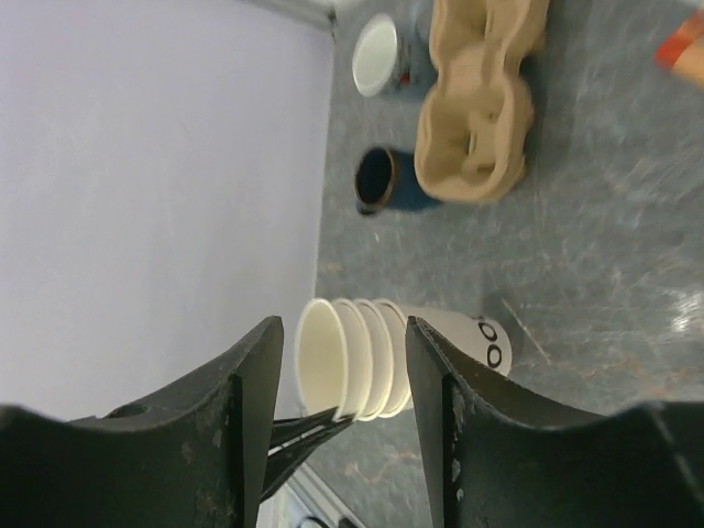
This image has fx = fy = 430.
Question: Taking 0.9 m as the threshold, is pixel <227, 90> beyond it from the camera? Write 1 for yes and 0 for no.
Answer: 0

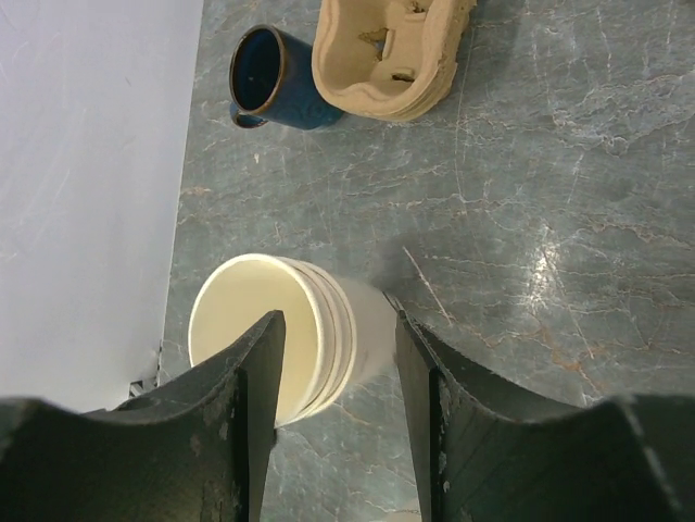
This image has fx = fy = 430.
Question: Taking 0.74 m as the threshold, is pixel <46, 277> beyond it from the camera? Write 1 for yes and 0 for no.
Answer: 0

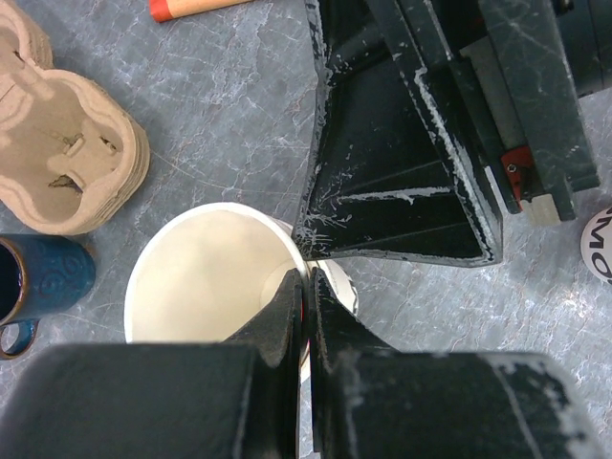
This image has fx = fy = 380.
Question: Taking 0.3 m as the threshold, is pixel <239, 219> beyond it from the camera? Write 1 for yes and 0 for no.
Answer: 0

